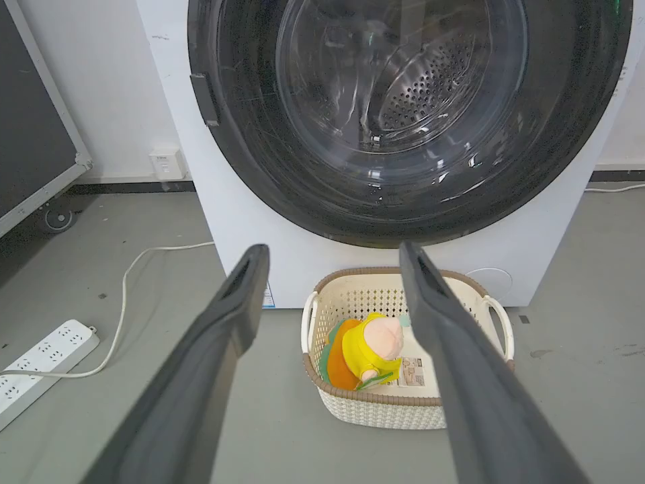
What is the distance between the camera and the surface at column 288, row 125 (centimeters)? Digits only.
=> 46.0
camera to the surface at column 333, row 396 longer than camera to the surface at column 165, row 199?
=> no
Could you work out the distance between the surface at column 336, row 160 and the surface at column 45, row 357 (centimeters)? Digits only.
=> 70.5
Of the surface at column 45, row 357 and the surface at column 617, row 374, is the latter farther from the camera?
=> no
